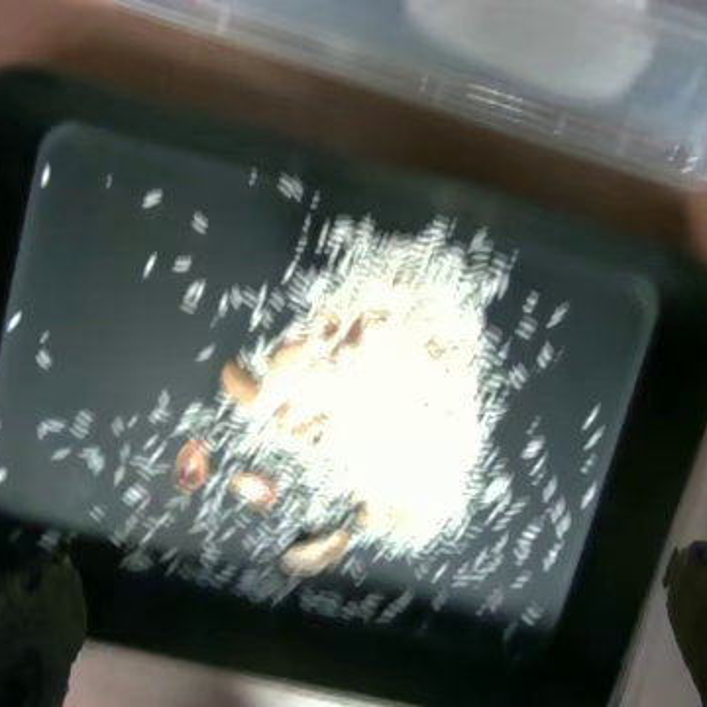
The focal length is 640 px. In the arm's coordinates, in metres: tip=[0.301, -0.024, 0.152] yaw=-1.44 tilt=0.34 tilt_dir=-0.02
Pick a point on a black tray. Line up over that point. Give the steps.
Black tray: pixel (57, 150)
Spot straight below the gripper: (345, 391)
Gap right in the image ≈ -0.109 m
Gap up in the image ≈ 0.091 m
Image right, in the arm's axes = (cos(yaw), sin(yaw)) = (cos(-1.44), sin(-1.44)) = (0.130, -0.991)
Image up, in the arm's axes = (-sin(yaw), cos(yaw)) = (0.991, 0.130)
Move = gap right × image right + gap up × image up = -0.109 × (0.130, -0.991) + 0.091 × (0.991, 0.130) = (0.076, 0.120) m
Goal = tip + move = (0.301, -0.024) + (0.076, 0.120) = (0.377, 0.096) m
Length of the move = √(0.076² + 0.120²) = 0.142 m
Lined up before moving (within 0.02 m)? 0.142 ≥ 0.02, so no
